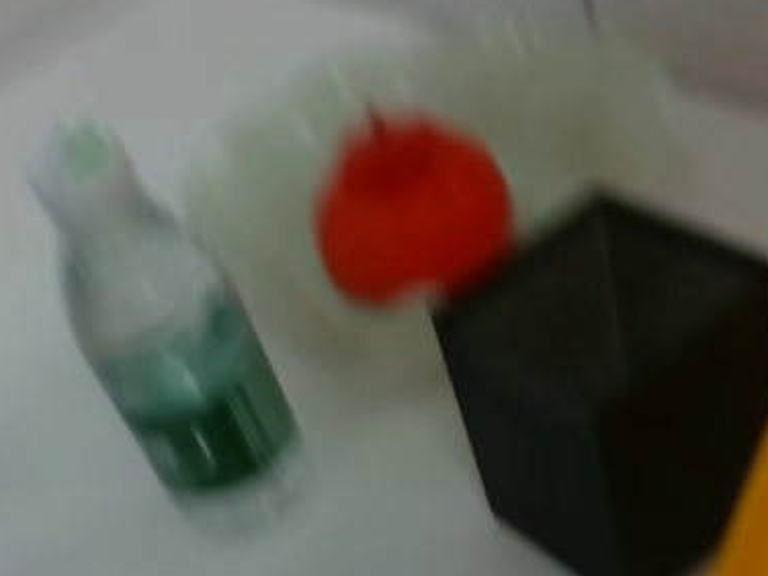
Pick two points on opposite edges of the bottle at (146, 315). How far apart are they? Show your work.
True span ≈ 5.7 cm
Edge pixels: (82, 354), (223, 270)
Span in the image = √((223 - 82)² + (354 - 270)²) = 164 px
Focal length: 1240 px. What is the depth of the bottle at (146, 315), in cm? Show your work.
Depth = focal length × true span / span in the image = 1240 × 5.7 / 164 = 43.1 cm
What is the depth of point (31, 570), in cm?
52.1
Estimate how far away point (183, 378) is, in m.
0.424
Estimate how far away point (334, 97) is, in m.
0.613
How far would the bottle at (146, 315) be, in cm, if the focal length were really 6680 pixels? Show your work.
Depth = focal length × true span / span in the image = 6680 × 5.7 / 164 = 232.2 cm
